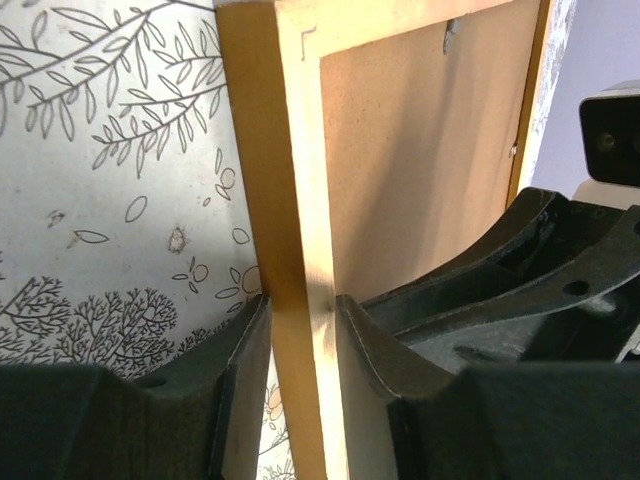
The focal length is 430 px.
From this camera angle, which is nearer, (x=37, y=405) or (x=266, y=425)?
(x=37, y=405)

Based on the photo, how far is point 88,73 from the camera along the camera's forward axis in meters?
0.085

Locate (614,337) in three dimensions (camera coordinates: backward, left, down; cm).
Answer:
(-15.3, -10.4, 3.5)

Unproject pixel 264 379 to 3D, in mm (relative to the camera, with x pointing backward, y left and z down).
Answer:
(-128, 17, 42)

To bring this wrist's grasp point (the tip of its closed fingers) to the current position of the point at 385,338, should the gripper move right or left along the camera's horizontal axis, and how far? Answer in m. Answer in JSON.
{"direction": "right", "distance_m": 0.021}

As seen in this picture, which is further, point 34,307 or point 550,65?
point 550,65

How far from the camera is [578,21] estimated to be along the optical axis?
0.593 m

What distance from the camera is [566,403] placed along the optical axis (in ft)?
0.107

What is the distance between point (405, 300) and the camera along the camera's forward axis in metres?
0.179

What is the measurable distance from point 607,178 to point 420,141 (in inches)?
3.43

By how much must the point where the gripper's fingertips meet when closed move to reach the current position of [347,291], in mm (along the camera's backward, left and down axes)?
(-46, -18, 3)

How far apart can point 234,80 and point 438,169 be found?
0.547 feet

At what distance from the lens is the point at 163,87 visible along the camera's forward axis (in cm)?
10.0

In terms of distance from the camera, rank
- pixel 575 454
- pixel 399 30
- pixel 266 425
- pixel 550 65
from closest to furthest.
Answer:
pixel 575 454, pixel 399 30, pixel 266 425, pixel 550 65

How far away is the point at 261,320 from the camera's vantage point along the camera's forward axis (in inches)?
4.66

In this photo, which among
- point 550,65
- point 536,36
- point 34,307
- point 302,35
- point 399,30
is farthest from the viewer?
point 550,65

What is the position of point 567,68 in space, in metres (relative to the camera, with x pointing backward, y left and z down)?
(-0.601, -0.343, -0.238)

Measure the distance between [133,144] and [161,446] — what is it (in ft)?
0.232

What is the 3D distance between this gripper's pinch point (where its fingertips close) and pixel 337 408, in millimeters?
62

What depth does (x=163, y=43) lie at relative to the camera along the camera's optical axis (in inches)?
3.82

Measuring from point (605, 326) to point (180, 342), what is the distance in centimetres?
14.7

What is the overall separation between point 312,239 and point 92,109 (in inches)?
2.76

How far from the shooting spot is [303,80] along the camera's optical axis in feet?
0.369

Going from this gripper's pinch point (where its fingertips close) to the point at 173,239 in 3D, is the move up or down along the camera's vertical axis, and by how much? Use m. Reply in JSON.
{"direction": "up", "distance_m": 0.021}

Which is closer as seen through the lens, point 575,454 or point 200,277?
point 575,454

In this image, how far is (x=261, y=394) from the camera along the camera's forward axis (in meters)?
0.121

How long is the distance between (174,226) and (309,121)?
0.046m
